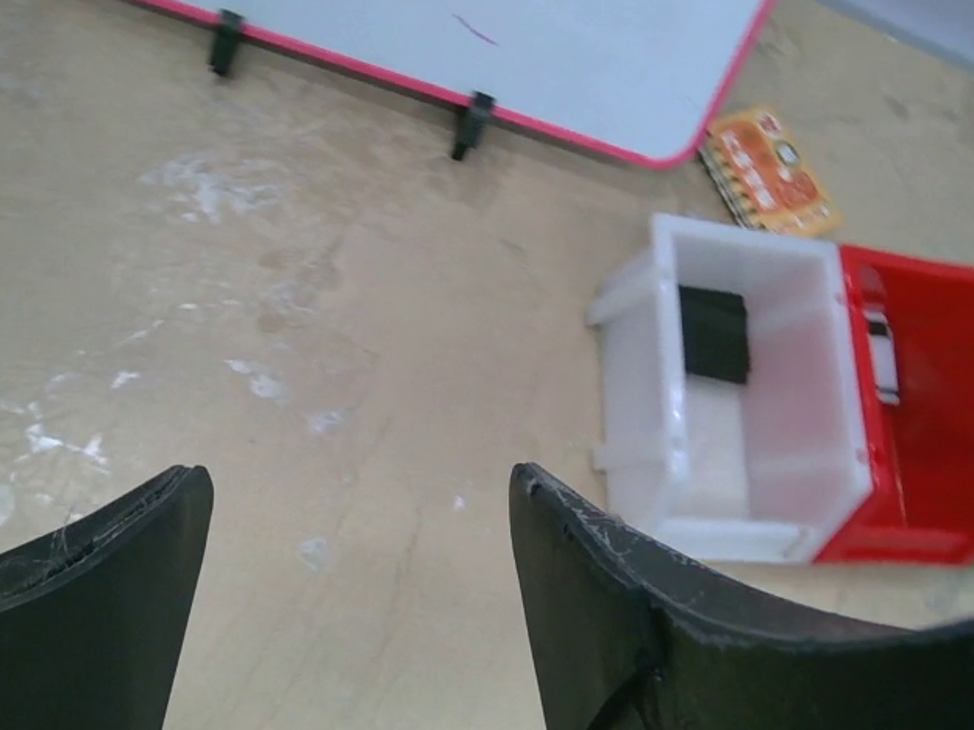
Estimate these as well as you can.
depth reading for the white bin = 42.3 cm
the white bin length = 18.5 cm
